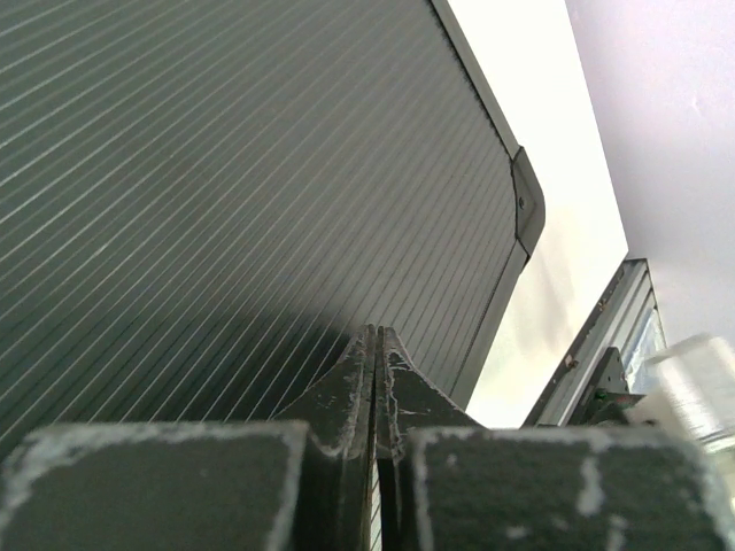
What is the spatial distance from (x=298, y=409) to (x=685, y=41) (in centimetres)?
70.1

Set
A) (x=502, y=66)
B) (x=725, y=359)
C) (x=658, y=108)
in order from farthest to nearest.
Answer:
(x=658, y=108) > (x=502, y=66) > (x=725, y=359)

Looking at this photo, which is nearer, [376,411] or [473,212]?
[376,411]

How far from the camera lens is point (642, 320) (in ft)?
2.181

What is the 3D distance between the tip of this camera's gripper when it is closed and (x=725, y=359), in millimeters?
132

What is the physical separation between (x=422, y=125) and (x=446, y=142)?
29mm

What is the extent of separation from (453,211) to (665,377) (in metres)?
0.191

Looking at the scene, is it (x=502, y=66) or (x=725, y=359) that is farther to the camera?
(x=502, y=66)

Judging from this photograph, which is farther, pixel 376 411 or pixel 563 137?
pixel 563 137

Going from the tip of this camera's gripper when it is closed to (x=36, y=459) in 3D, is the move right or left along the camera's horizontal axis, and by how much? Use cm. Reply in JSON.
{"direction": "left", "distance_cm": 2.5}

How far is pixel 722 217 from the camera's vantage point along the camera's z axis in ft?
2.090

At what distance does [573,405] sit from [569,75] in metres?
0.374

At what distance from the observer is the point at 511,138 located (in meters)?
0.428

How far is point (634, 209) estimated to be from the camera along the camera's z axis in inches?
27.43

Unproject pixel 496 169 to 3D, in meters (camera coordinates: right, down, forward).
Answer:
(0.107, -0.088, 0.405)

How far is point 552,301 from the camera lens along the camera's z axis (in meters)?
0.472

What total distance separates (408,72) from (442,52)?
55 millimetres

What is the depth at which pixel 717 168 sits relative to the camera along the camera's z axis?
2.024ft

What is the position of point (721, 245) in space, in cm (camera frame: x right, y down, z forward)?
(48.2, -4.1, 65.3)

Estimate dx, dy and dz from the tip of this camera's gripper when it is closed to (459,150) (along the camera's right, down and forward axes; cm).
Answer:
(6.7, -11.1, 21.7)

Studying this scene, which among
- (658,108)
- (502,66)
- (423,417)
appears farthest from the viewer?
(658,108)

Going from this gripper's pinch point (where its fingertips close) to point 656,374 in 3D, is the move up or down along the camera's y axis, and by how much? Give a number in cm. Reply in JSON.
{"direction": "down", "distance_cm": 2.1}

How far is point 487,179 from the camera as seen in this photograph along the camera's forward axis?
39.1 centimetres

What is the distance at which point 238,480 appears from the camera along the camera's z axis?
1.25 inches

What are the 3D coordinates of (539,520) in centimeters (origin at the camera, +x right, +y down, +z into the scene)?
(1.0, 1.5, 3.0)

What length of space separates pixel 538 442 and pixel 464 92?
0.387 metres

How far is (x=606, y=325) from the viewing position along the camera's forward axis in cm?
56.5
